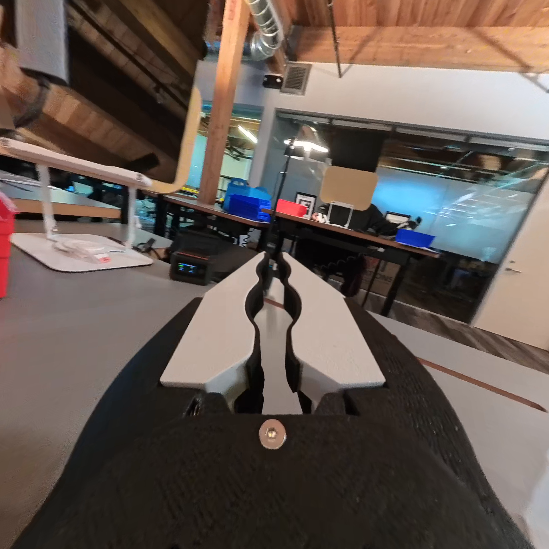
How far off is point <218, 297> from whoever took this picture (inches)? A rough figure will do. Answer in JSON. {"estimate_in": 4}
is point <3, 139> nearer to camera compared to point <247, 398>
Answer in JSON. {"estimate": false}
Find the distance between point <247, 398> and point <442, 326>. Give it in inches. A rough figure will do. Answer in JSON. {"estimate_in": 139}
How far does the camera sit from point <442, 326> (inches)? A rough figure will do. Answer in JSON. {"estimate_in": 116}
